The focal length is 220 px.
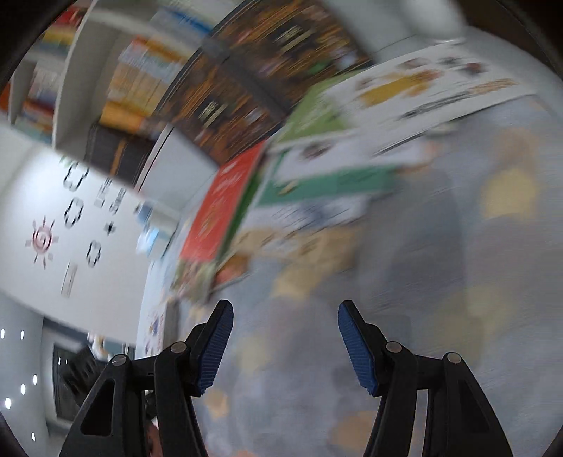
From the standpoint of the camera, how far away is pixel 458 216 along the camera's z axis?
0.355 ft

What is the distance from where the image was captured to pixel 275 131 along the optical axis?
379mm

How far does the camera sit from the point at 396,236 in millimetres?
139

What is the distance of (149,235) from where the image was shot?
68.0 centimetres

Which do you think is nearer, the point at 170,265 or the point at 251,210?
the point at 251,210

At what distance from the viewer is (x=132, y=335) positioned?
1280 millimetres

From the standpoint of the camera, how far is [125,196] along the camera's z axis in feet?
5.10

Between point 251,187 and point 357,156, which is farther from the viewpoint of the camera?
point 251,187

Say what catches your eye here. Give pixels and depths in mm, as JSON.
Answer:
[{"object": "red book", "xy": [217, 210], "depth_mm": 355}]

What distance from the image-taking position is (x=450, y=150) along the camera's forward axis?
121mm

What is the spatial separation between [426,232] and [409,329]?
0.07m

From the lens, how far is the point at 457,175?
11.4cm

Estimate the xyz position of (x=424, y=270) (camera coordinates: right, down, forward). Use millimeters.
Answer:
(90, 14, 118)

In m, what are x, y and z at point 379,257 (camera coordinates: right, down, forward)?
(0.069, 0.006, 0.145)

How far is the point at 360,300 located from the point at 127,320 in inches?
69.99

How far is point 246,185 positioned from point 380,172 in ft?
0.70

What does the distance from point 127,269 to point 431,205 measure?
1.88 meters

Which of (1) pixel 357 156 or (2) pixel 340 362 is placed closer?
(2) pixel 340 362
